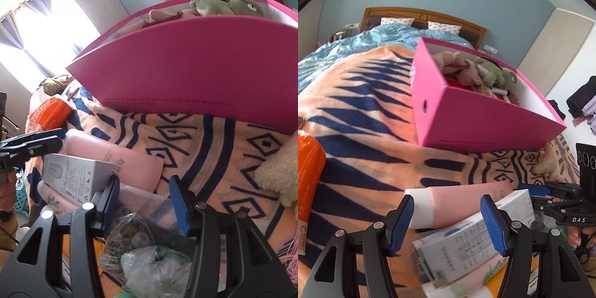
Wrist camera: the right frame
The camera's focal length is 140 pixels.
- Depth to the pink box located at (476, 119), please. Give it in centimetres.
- 15.7 centimetres
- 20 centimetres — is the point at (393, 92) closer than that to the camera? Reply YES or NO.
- NO
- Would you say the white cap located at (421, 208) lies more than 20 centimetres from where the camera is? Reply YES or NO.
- NO
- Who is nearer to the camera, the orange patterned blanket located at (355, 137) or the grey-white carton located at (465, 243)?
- the grey-white carton
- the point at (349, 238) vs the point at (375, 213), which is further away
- the point at (375, 213)
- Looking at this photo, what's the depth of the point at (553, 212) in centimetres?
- 12.2 centimetres
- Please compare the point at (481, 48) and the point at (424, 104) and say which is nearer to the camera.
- the point at (424, 104)
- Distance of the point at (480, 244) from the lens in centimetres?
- 10.3 centimetres
